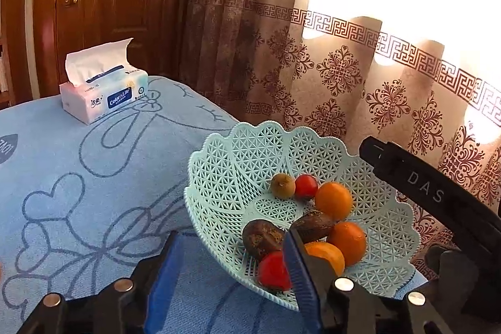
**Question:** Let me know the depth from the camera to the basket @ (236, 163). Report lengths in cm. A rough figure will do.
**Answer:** Roughly 26 cm.

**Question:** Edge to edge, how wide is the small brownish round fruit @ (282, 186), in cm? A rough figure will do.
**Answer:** Roughly 3 cm.

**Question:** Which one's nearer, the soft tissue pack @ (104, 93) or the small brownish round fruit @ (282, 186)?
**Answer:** The small brownish round fruit.

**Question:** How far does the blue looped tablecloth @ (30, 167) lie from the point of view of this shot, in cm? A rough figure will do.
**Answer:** Roughly 23 cm.

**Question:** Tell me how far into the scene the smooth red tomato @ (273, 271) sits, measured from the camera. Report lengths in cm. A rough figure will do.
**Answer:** Roughly 16 cm.

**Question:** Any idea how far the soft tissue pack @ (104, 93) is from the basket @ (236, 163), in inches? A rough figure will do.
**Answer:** Roughly 9 in.

